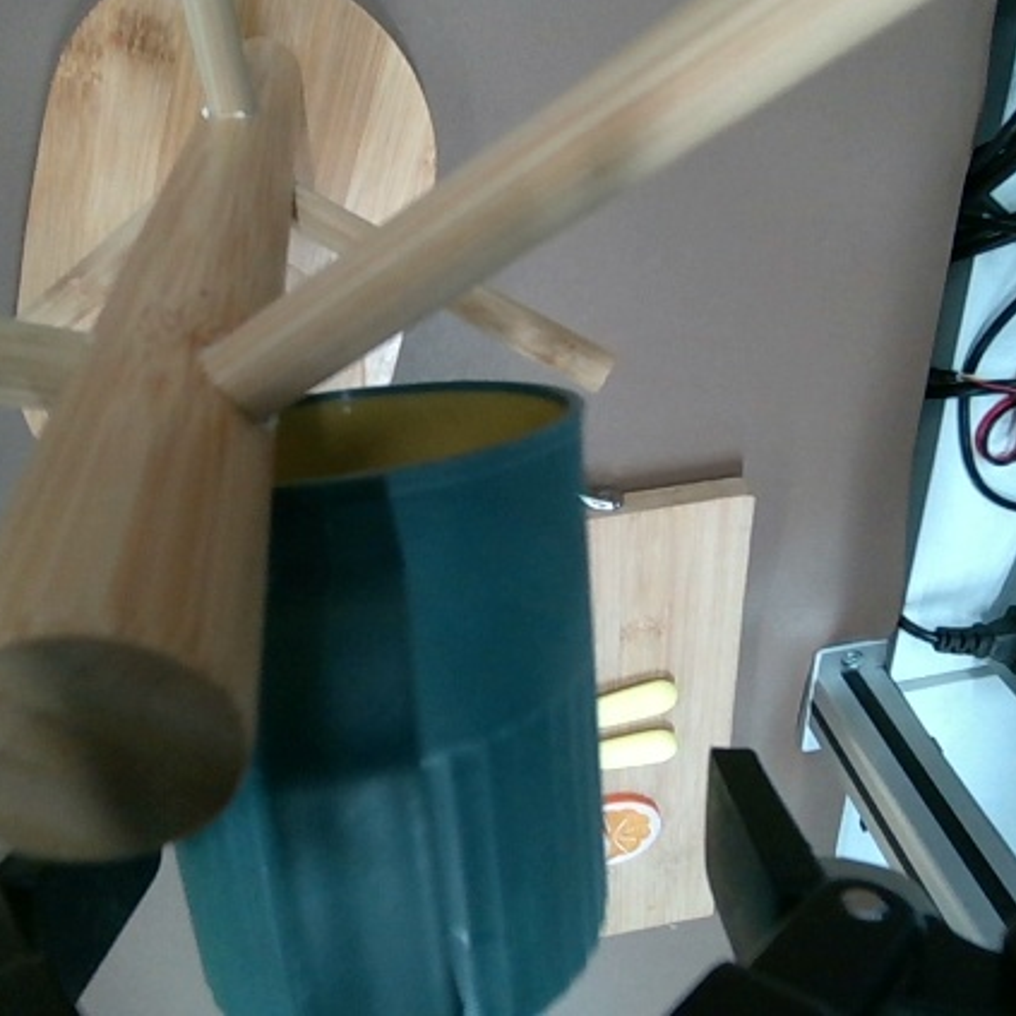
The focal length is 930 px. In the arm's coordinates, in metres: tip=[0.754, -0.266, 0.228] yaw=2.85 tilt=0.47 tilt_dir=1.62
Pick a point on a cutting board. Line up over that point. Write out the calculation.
Cutting board: at (671, 553)
Where the gripper would land: (357, 315)
Gap right in the image ≈ 0.131 m
Gap up in the image ≈ -0.123 m
Image right, in the arm's axes = (cos(yaw), sin(yaw)) = (cos(2.85), sin(2.85)) = (-0.958, 0.287)
Image up, in the arm's axes = (-sin(yaw), cos(yaw)) = (-0.287, -0.958)
Move = gap right × image right + gap up × image up = 0.131 × (-0.958, 0.287) + (-0.123) × (-0.287, -0.958) = (-0.090, 0.155) m
New position = tip + move = (0.754, -0.266) + (-0.090, 0.155) = (0.664, -0.111) m
Distance to move = √((-0.090)² + 0.155²) = 0.179 m
Lined up already (within 0.02 m)? 0.179 ≥ 0.02, so no
